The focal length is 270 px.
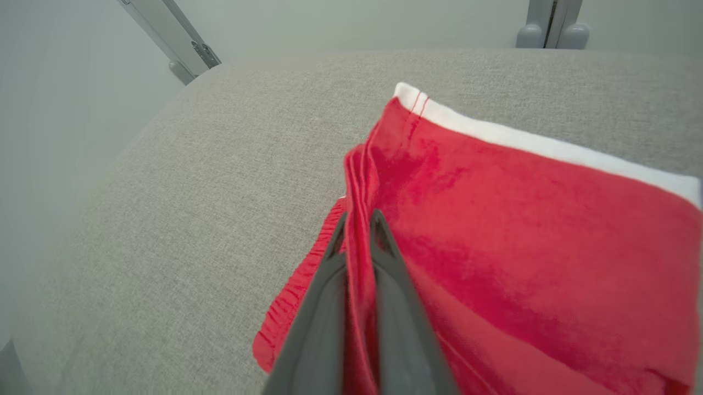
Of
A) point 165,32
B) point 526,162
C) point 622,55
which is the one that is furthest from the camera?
point 165,32

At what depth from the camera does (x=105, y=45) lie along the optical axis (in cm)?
74.0

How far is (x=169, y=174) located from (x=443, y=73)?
0.312 meters

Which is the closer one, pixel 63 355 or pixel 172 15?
pixel 63 355

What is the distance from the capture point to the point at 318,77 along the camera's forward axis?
0.320 m

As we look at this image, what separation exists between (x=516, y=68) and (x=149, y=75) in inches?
41.31

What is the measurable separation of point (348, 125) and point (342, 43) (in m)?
0.530

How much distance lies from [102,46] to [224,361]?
39.47 inches

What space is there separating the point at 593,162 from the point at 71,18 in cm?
111.8

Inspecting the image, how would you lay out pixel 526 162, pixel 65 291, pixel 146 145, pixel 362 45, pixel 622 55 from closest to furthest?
pixel 526 162
pixel 622 55
pixel 65 291
pixel 146 145
pixel 362 45

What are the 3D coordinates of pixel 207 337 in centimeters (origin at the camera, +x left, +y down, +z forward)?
(10.0, 9.8, 18.4)

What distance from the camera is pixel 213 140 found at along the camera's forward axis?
310 mm

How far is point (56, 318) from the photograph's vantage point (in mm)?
260

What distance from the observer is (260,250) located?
0.204 meters

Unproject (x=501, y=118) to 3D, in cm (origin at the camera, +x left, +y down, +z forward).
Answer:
(-11.2, -5.8, 20.2)

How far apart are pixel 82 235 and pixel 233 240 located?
246mm

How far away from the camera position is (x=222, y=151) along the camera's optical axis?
291mm

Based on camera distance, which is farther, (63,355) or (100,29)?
(100,29)

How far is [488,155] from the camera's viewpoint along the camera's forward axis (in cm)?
17.4

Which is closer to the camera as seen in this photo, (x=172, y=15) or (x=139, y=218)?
(x=139, y=218)

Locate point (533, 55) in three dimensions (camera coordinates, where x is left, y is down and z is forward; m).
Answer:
(-0.166, -0.130, 0.244)

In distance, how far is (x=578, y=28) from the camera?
427 mm

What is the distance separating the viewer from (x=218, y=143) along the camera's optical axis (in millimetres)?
303
